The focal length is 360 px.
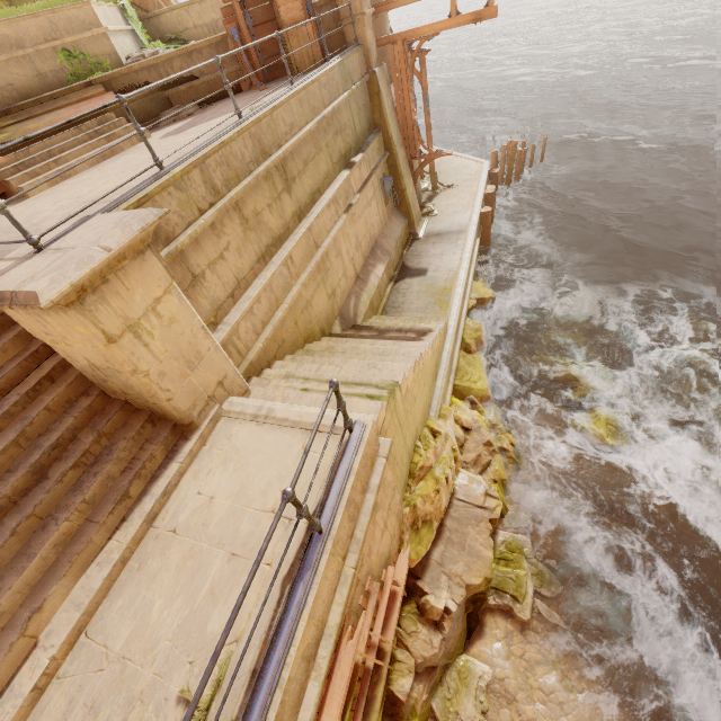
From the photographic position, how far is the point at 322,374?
6254 millimetres

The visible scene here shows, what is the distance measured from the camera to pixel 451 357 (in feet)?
32.3

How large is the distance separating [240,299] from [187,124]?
17.1 feet

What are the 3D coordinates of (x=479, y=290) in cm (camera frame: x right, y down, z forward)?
(430, -255, 1304)

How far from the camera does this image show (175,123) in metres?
9.00

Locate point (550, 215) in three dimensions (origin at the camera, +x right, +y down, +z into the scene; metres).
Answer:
(9.03, -6.88, 17.14)

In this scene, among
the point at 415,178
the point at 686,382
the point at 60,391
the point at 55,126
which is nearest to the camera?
the point at 55,126

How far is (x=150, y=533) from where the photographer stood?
4121 millimetres

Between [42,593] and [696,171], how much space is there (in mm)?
25465

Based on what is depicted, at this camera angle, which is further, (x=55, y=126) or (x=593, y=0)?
(x=593, y=0)

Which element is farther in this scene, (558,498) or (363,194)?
(363,194)

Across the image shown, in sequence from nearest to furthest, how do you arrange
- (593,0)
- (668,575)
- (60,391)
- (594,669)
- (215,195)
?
(60,391) < (215,195) < (594,669) < (668,575) < (593,0)

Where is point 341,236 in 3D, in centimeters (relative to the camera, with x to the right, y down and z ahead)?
(-49, -327, 948)

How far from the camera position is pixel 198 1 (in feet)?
41.9

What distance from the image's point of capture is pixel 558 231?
52.9 ft

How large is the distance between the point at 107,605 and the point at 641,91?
37.2 meters

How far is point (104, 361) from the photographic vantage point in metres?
3.98

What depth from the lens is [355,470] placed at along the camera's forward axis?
13.3ft

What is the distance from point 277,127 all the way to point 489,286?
370 inches

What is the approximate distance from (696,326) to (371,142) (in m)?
11.3

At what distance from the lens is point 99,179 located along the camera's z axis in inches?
251

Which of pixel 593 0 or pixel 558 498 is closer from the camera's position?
pixel 558 498

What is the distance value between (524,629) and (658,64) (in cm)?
4030
